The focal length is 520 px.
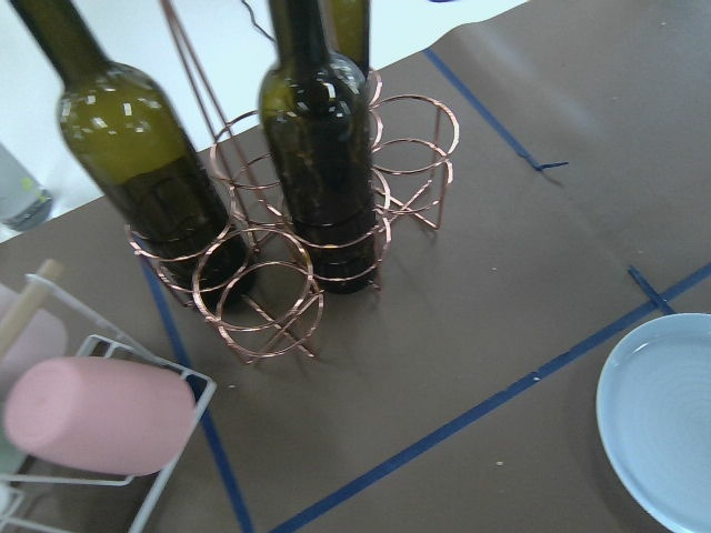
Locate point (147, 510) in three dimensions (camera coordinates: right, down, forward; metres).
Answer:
(-0.165, 0.191, 0.408)

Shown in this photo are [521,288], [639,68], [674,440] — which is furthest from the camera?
[639,68]

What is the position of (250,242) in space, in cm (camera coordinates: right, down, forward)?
(-10.6, -2.7, 51.8)

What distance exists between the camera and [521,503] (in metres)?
0.40

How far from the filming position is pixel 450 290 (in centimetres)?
48.7

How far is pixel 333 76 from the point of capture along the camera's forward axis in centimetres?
29.4

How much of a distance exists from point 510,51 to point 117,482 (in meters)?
0.62

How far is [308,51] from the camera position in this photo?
0.28 m

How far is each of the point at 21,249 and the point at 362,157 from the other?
410 millimetres

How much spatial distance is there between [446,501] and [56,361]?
0.30 meters

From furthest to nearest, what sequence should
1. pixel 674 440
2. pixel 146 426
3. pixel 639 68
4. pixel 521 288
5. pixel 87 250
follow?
pixel 639 68
pixel 87 250
pixel 521 288
pixel 674 440
pixel 146 426

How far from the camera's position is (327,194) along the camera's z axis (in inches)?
13.95

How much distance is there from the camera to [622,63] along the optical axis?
1.990 feet

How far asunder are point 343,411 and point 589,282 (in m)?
0.26

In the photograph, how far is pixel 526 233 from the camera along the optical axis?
20.09 inches

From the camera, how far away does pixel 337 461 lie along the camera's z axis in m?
0.42

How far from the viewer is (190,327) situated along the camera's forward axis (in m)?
0.49

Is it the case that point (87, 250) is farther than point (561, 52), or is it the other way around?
point (561, 52)

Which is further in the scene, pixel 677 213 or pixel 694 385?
pixel 677 213

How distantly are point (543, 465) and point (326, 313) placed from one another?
0.22 metres

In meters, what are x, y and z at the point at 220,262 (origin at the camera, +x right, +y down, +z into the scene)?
(-0.113, -0.006, 0.432)

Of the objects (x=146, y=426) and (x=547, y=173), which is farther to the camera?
(x=547, y=173)

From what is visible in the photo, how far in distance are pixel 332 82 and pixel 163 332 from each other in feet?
1.00
